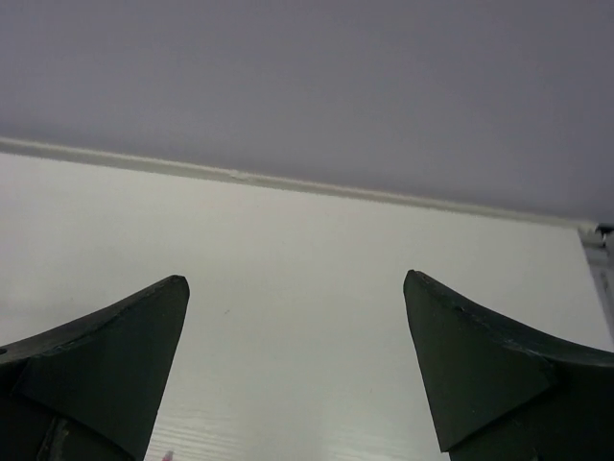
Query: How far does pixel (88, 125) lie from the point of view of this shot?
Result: 52.5 centimetres.
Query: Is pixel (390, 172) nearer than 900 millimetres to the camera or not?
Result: yes
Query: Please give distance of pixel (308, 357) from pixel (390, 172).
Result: They're about 27.4 centimetres apart.
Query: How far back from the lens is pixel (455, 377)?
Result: It's about 9.9 centimetres away.
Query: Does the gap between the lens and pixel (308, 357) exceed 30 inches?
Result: no
